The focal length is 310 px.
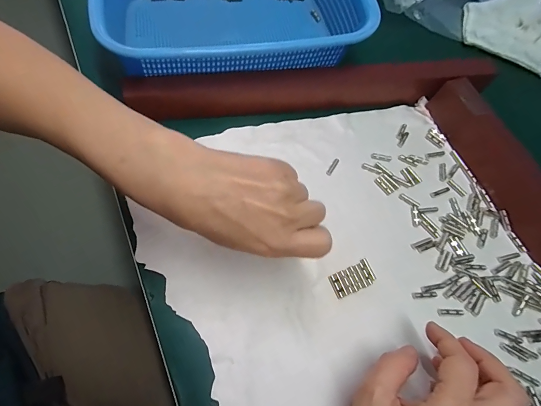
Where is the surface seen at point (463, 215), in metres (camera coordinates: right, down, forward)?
(0.187, 0.013, 0.327)

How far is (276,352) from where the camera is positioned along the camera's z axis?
0.246 metres

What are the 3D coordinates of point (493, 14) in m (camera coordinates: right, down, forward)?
(0.300, -0.258, 0.459)

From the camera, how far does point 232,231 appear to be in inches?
7.46

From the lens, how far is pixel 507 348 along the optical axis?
281mm

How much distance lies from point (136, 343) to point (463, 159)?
449 mm

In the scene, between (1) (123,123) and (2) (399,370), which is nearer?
(1) (123,123)

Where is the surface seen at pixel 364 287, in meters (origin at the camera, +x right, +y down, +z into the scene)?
(0.081, 0.074, 0.281)

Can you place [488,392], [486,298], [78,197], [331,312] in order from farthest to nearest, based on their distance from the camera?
1. [78,197]
2. [486,298]
3. [331,312]
4. [488,392]

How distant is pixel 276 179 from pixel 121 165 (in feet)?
0.304

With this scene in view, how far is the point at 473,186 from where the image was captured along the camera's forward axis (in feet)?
1.123

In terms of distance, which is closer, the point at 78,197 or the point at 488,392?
the point at 488,392

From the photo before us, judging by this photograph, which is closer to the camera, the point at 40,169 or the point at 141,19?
the point at 141,19

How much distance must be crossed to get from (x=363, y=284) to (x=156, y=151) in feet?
0.685

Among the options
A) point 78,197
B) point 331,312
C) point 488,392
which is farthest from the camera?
point 78,197

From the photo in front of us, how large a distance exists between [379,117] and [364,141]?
4.2 centimetres

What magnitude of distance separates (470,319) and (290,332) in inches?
6.19

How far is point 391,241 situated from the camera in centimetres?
30.7

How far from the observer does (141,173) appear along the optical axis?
0.171m

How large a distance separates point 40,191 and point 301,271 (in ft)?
3.202

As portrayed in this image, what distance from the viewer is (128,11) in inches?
14.89

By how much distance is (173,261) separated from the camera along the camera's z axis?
0.270m

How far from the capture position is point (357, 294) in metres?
0.278
